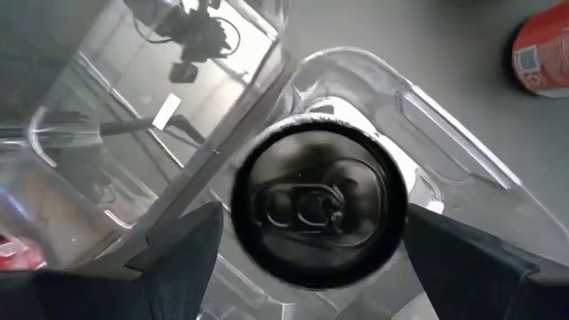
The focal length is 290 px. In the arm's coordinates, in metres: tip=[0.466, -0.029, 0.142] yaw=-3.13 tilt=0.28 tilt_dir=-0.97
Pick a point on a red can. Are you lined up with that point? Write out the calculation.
Red can: at (540, 52)
Spot straight below the gripper: (313, 210)
Error right in the image ≈ 0.141 m
Error up in the image ≈ 0.079 m
Image right, in the arm's axes = (cos(yaw), sin(yaw)) = (cos(-3.13), sin(-3.13)) = (-1.000, -0.012)
Image up, in the arm's axes = (-sin(yaw), cos(yaw)) = (0.012, -1.000)
Move = error right * image right + error up * image up = 0.141 * (-1.000, -0.012) + 0.079 * (0.012, -1.000) = (-0.140, -0.081) m
Target = tip + move = (0.466, -0.029) + (-0.140, -0.081) = (0.326, -0.110) m
Length of the move = sqrt((-0.140)^2 + (-0.081)^2) = 0.162 m
Lined up (within 0.02 m)? 0.162 >= 0.02, so no
